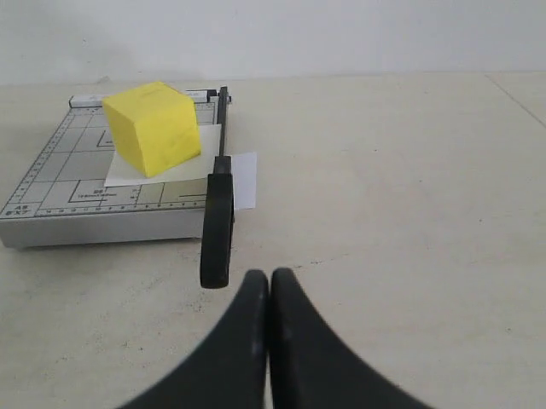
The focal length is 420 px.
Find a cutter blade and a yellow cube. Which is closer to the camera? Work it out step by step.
Cutter blade: at (218, 216), depth ≈ 28.6 cm
Yellow cube: at (153, 127), depth ≈ 36.5 cm
Depths: 28.6 < 36.5
Answer: cutter blade
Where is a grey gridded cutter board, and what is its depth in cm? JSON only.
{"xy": [60, 192], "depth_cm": 37.2}
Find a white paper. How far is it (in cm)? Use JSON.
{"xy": [243, 180], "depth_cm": 44.4}
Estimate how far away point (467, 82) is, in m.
0.630
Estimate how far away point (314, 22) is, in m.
0.608
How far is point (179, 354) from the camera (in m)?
0.287
